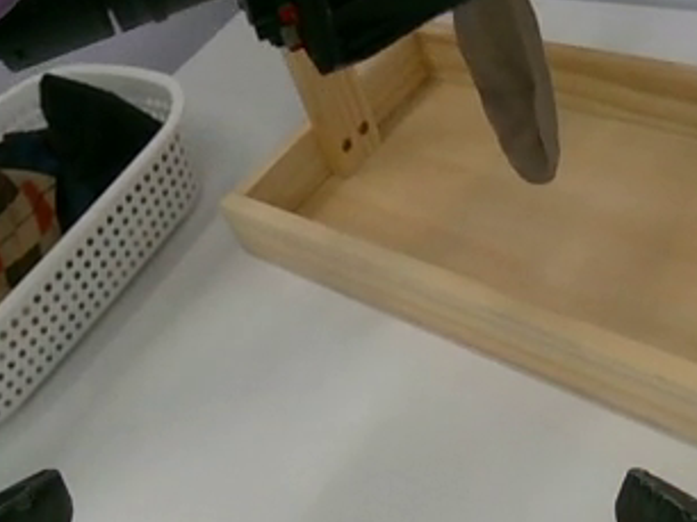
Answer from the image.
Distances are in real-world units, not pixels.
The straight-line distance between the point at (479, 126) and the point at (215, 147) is 25.0 centimetres.
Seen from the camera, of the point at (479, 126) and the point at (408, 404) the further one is the point at (479, 126).
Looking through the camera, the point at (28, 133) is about 78.5 centimetres away.
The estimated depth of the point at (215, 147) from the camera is 82.4 centimetres.
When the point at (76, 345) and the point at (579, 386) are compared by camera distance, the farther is the point at (76, 345).
